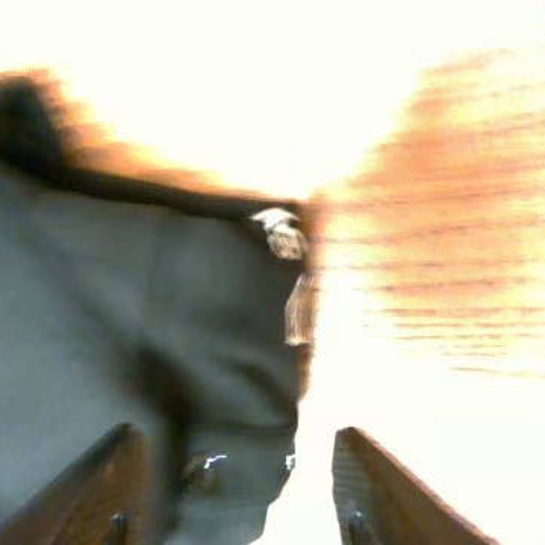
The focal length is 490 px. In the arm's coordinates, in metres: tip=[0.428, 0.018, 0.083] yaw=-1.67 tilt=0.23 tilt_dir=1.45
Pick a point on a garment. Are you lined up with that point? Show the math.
Garment: at (15, 305)
Going straight down, the gripper lands at: (292, 274)
Error right in the picture ≈ -0.088 m
Error up in the picture ≈ -0.007 m
Picture right, in the arm's axes = (cos(yaw), sin(yaw)) = (cos(-1.67), sin(-1.67)) = (-0.099, -0.995)
Picture up, in the arm's axes = (-sin(yaw), cos(yaw)) = (0.995, -0.099)
Move = error right × picture right + error up × picture up = -0.088 × (-0.099, -0.995) + (-0.007) × (0.995, -0.099) = (0.002, 0.088) m
Target = tip + move = (0.428, 0.018) + (0.002, 0.088) = (0.430, 0.106) m
Length of the move = √(0.002² + 0.088²) = 0.088 m
Lined up (within 0.02 m)? 0.088 ≥ 0.02, so no
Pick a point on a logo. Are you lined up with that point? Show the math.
Logo: at (282, 232)
Going straight down, the gripper lands at: (292, 274)
Error right in the picture ≈ -0.004 m
Error up in the picture ≈ 0.014 m
Picture right, in the arm's axes = (cos(yaw), sin(yaw)) = (cos(-1.67), sin(-1.67)) = (-0.099, -0.995)
Picture up, in the arm's axes = (-sin(yaw), cos(yaw)) = (0.995, -0.099)
Move = error right × picture right + error up × picture up = -0.004 × (-0.099, -0.995) + 0.014 × (0.995, -0.099) = (0.014, 0.003) m
Target = tip + move = (0.428, 0.018) + (0.014, 0.003) = (0.442, 0.021) m
Length of the move = √(0.014² + 0.003²) = 0.014 m
Lined up (within 0.02 m)? 0.014 < 0.02, so yes
